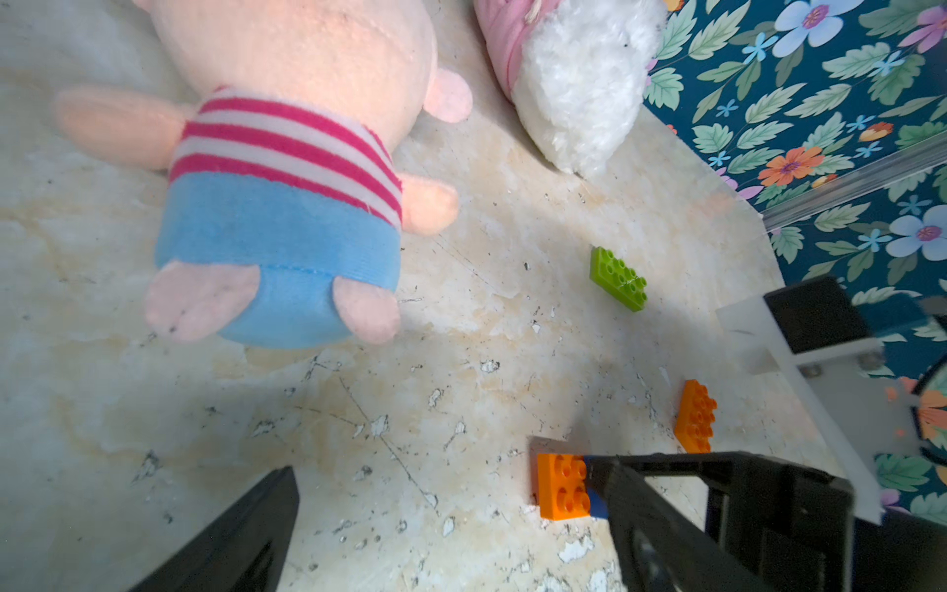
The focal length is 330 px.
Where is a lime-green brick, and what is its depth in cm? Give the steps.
Position in the image: (609, 274)
Endpoints: (591, 258), (646, 300)
Span in the image = sqrt((646 - 591)^2 + (300 - 258)^2) = 69 px
Real span ≈ 6.5 cm
Distance from the camera = focal length * real span / span in the image = 330 * 6.5 / 69 = 31.1 cm
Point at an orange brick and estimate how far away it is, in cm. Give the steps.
Position in the image: (564, 498)
Endpoints: (538, 487), (585, 486)
Span in the image = sqrt((585 - 538)^2 + (487 - 486)^2) = 47 px
Real span ≈ 2.9 cm
Distance from the camera = focal length * real span / span in the image = 330 * 2.9 / 47 = 20.4 cm
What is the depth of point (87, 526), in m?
0.108
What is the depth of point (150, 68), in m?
0.160
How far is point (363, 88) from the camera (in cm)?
12.4
